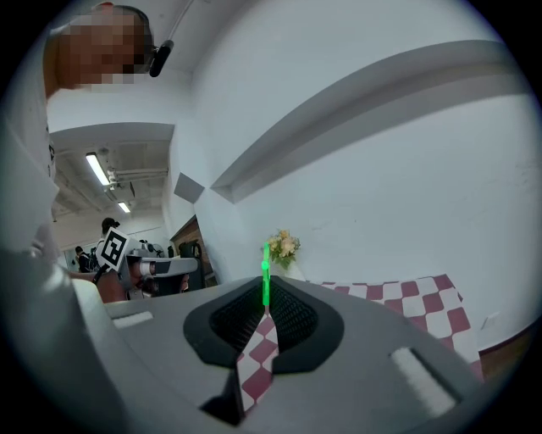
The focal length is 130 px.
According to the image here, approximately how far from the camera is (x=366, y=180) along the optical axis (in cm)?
39.4

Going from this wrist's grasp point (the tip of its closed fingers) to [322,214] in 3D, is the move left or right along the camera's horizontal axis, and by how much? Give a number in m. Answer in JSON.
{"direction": "right", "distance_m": 0.229}

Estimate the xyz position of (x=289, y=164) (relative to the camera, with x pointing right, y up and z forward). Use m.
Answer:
(0.087, 0.244, 0.590)

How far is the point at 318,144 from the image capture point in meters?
0.480

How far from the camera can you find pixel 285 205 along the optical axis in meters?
0.649

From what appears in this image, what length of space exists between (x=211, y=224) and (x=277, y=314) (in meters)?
0.903

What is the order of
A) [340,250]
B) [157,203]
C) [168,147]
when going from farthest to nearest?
[157,203] > [168,147] > [340,250]

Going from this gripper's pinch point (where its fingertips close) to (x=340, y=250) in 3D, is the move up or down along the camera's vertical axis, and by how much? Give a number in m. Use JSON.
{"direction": "down", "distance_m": 0.099}

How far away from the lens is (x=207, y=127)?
0.759 m

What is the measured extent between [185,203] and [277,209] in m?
1.519

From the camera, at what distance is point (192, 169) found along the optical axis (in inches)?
31.07

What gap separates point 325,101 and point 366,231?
0.497 metres

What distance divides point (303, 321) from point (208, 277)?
1543 millimetres

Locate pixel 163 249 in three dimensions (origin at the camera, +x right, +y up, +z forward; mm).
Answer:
(-4552, -1444, 4351)

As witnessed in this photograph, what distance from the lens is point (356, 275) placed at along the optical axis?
469 mm

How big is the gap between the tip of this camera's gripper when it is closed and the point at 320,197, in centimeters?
48.9

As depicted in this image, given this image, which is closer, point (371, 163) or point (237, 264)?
point (371, 163)

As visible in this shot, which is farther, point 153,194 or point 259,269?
point 153,194

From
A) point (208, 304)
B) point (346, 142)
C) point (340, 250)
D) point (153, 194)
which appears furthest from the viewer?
point (153, 194)

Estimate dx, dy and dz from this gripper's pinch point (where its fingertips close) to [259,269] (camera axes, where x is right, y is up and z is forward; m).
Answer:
(-0.079, -0.354, 0.802)

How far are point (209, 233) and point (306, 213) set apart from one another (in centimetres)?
75.1

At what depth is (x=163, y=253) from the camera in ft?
14.228

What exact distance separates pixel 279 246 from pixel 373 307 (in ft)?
1.586

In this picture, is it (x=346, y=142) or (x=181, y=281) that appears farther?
(x=346, y=142)

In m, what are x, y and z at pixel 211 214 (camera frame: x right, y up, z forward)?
(-0.418, 0.003, 0.846)

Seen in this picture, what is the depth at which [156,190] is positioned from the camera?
340.5cm

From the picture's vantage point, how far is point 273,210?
0.708 meters
